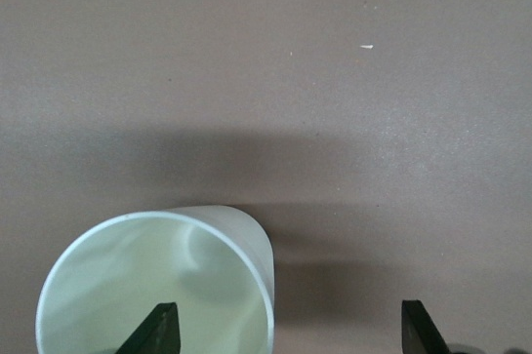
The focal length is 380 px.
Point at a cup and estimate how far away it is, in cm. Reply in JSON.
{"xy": [200, 257], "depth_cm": 20.1}
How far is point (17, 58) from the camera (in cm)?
19.7
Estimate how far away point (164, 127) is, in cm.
19.8
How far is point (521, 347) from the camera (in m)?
0.201
